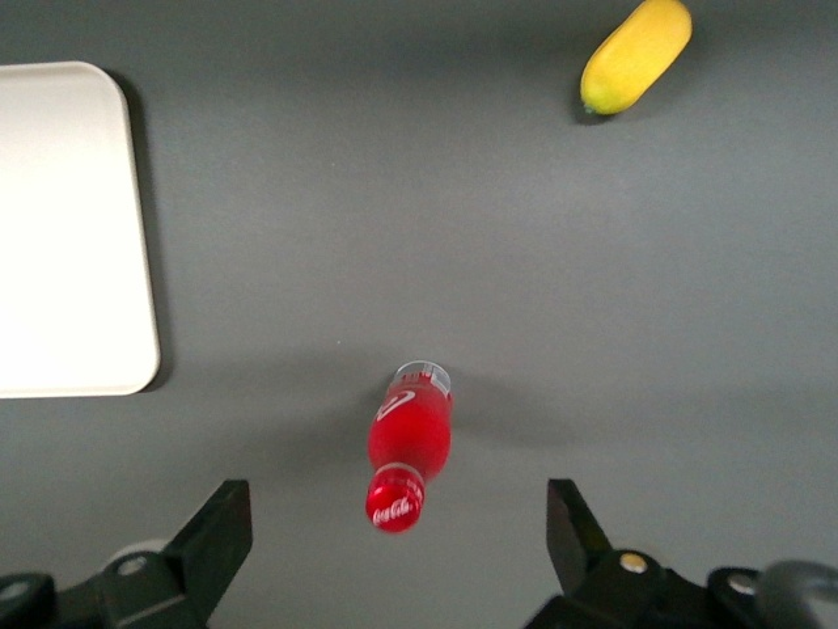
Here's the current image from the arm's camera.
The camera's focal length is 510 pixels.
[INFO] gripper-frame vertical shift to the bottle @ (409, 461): down 4.2 centimetres
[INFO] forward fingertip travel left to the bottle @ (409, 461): 11.6 centimetres
